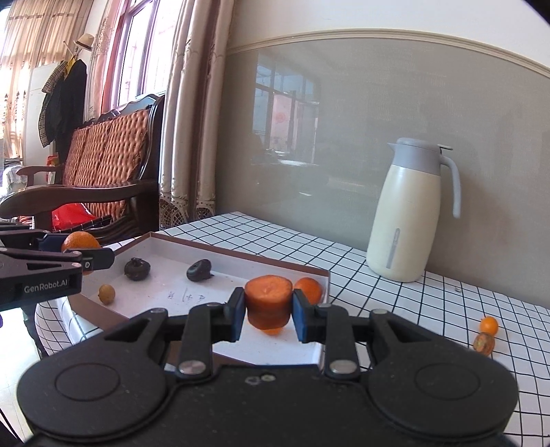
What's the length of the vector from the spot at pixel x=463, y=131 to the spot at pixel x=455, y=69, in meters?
I get 0.156 m.
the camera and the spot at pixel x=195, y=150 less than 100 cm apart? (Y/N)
Y.
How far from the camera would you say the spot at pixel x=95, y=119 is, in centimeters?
The camera is 146.5 cm from the spot at pixel x=95, y=119.
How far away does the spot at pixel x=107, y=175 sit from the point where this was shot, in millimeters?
It's roughly 1004 mm from the lens.
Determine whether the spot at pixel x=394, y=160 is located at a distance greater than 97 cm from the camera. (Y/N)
N.
